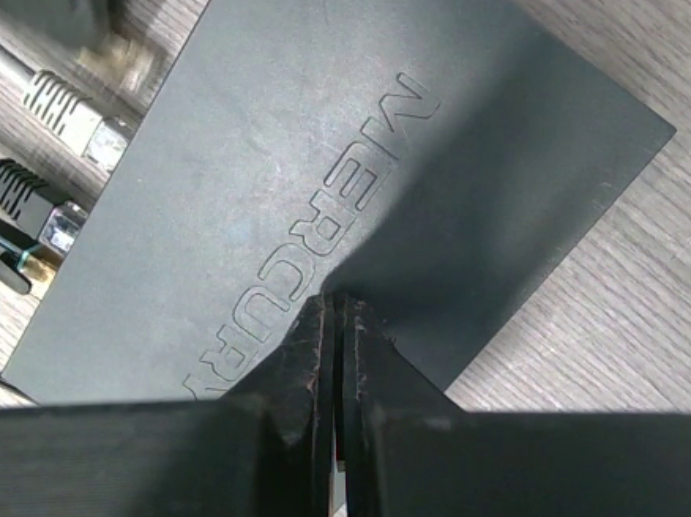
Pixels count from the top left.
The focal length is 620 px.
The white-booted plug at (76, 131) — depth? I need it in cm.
16.0 centimetres.
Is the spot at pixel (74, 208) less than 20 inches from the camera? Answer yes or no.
Yes.
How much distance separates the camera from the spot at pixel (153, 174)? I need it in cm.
15.1 centimetres.
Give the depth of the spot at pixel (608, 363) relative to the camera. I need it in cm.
17.1 centimetres.
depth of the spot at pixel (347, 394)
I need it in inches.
3.5 inches.
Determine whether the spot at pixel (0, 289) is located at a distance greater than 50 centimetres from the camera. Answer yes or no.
No.
